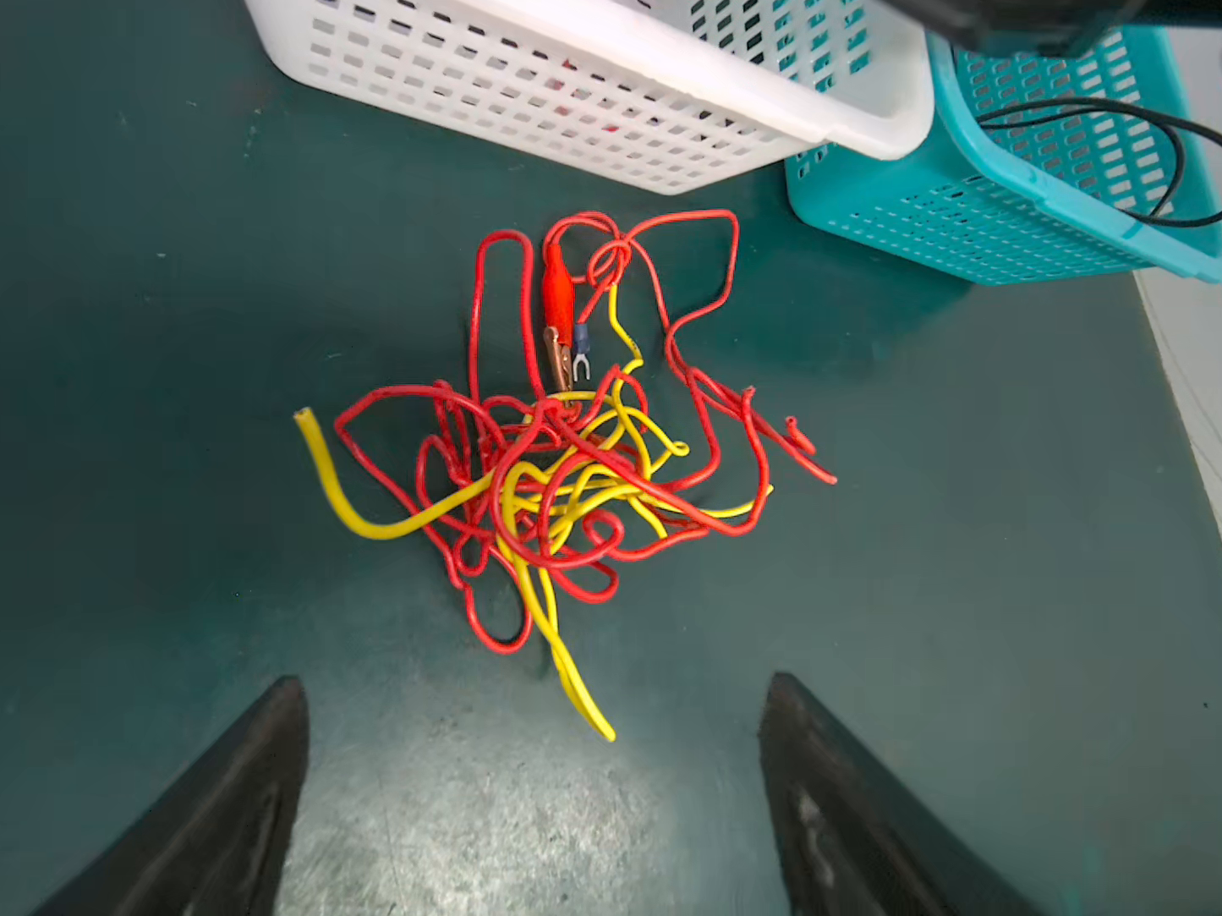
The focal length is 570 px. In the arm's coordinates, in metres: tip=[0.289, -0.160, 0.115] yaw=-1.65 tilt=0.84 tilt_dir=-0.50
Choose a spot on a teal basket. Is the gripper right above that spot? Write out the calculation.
Teal basket: at (927, 212)
Where the gripper would land: (390, 646)
Offset right in the image ≈ 0.244 m
Offset up in the image ≈ 0.181 m
Image right, in the arm's axes = (cos(yaw), sin(yaw)) = (cos(-1.65), sin(-1.65)) = (-0.079, -0.997)
Image up, in the arm's axes = (-sin(yaw), cos(yaw)) = (0.997, -0.079)
Move = offset right × image right + offset up × image up = 0.244 × (-0.079, -0.997) + 0.181 × (0.997, -0.079) = (0.161, -0.258) m
New position = tip + move = (0.289, -0.160) + (0.161, -0.258) = (0.450, -0.418) m
Distance to move = √(0.161² + (-0.258)²) = 0.304 m
Lined up (within 0.02 m)? 0.304 ≥ 0.02, so no
